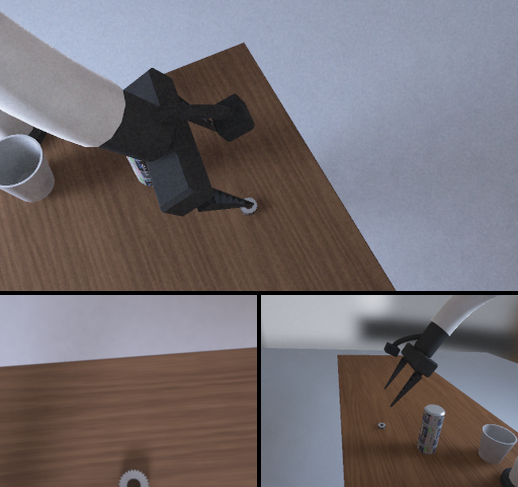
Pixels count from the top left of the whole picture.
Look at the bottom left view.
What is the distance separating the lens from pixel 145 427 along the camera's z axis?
247 millimetres

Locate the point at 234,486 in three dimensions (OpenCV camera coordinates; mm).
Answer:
(91, 83, 227)

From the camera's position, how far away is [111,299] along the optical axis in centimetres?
130.3

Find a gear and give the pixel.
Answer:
(141, 481)

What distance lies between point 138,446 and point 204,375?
9.9cm

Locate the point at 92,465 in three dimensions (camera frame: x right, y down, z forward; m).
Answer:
(-0.032, 0.067, 0.235)

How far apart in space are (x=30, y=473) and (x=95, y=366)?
118 mm

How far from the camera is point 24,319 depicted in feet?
4.148

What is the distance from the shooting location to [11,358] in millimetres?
1187

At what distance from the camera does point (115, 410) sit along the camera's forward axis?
0.831 ft

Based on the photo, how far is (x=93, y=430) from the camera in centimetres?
24.6

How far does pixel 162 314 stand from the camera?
1.266 m

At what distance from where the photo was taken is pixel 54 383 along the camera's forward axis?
264mm

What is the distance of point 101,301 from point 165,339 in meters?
0.378
